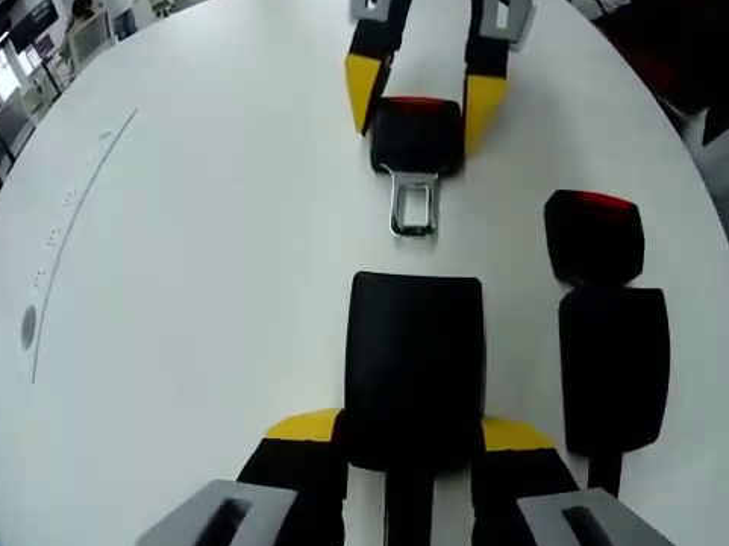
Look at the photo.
Depth of the spot at (184, 367) from the viewer, in cm? Digits only.

14.8

distance from camera to the spot at (358, 65), in cm? Digits only.

15.5

nearer the camera? the spot at (205, 294) or the spot at (488, 357)

spot at (488, 357)

Camera-wise, the spot at (660, 131) or the spot at (311, 367), which is closer?

spot at (311, 367)

Give an estimate of the distance between the spot at (358, 65) and the spot at (361, 37). Report lengths in cm. Digits only.

1.8

